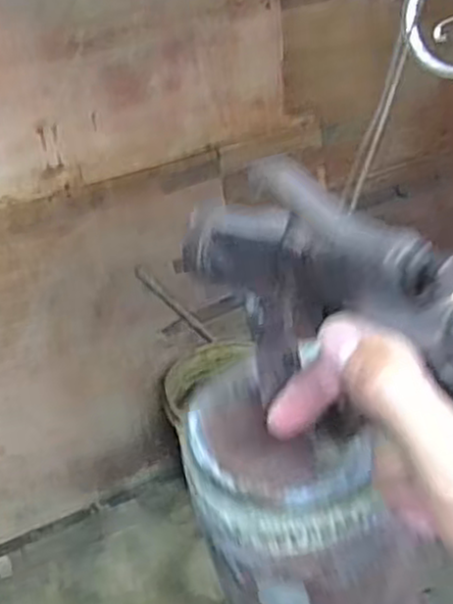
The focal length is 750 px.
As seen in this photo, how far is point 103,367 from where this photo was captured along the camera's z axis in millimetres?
1979

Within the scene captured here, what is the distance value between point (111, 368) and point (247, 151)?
668mm

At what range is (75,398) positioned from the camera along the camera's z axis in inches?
78.57

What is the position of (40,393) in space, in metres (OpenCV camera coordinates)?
(-0.475, 0.231, 1.952)

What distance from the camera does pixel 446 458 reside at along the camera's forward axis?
222 millimetres

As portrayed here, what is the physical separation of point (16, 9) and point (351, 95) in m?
0.87

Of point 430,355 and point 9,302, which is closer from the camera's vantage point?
point 430,355

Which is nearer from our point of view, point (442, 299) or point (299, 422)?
point (442, 299)

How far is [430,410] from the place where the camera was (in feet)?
0.74

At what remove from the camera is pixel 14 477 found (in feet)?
6.59

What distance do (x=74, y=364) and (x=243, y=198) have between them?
2.001 ft

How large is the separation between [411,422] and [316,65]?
1.74 metres

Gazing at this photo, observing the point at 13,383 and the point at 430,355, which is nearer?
the point at 430,355

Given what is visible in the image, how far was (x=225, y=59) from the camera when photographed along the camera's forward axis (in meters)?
1.72

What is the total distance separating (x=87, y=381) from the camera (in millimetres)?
1983

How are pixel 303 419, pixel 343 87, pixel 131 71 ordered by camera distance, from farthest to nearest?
pixel 343 87
pixel 131 71
pixel 303 419

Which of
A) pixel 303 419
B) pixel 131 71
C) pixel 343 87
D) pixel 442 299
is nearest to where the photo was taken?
pixel 442 299

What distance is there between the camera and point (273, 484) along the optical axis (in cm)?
30.6

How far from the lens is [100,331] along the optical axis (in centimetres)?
192.9

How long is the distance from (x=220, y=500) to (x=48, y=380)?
1.69 meters

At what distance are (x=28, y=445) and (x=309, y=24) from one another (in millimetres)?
1285

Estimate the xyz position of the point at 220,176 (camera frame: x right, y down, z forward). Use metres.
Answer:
(-0.016, -0.314, 1.861)

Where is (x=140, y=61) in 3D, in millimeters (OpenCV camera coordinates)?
(-192, -538, 1646)
